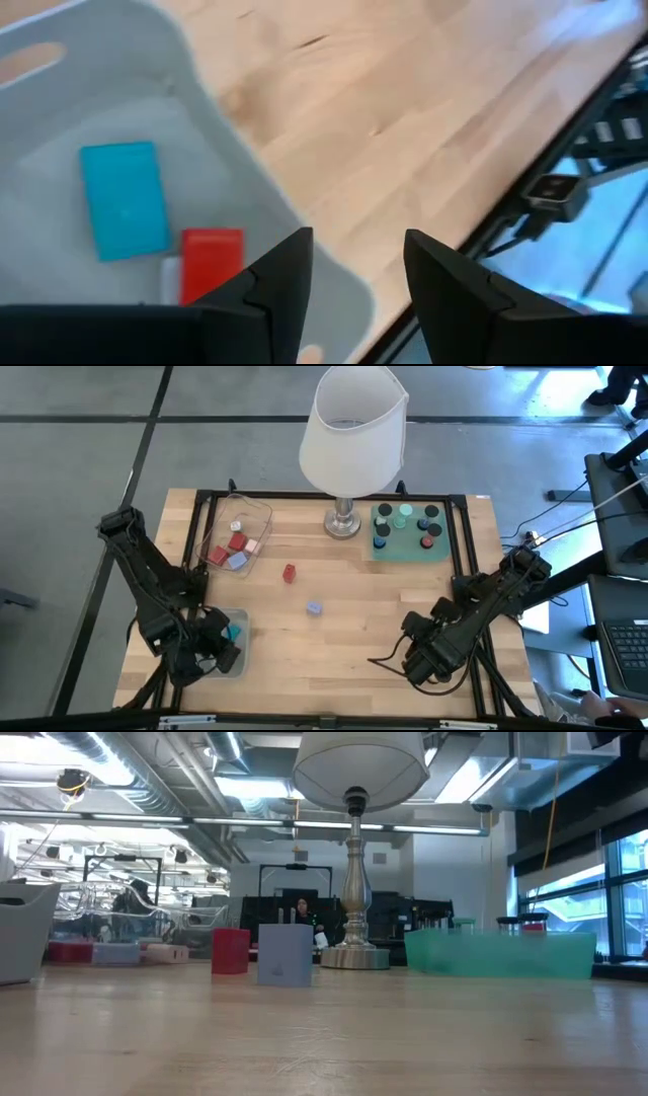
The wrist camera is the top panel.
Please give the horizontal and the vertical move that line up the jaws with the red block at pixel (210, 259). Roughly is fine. left: 0.08 meters; down: 0.05 meters
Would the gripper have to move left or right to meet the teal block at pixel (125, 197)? left
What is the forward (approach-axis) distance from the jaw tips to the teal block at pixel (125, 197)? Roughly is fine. ~0.07 meters
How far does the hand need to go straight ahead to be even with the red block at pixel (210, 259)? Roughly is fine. ~0.06 meters
